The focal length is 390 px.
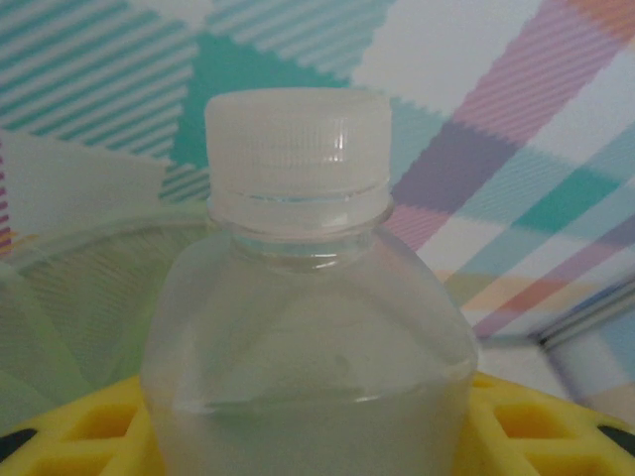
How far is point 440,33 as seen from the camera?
22.2 cm

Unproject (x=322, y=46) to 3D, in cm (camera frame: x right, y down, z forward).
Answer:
(0.6, -10.6, 21.3)

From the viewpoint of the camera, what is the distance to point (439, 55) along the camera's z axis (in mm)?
233

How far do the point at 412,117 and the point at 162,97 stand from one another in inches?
6.35

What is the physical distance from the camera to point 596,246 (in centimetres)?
51.5

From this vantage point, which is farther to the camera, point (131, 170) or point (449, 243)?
point (449, 243)

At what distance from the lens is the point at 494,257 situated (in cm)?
46.7

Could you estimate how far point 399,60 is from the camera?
231 millimetres

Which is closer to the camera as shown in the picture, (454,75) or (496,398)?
(496,398)

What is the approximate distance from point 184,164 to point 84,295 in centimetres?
10.7

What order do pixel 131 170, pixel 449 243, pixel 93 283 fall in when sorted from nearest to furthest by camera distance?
pixel 93 283
pixel 131 170
pixel 449 243

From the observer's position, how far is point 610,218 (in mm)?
460

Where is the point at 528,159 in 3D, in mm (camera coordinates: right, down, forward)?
(187, -69, 333)

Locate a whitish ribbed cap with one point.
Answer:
(300,144)

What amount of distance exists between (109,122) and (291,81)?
4.16 inches

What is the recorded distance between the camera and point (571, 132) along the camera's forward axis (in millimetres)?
319

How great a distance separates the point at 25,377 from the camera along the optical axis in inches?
6.80

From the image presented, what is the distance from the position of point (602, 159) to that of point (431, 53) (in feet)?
0.788
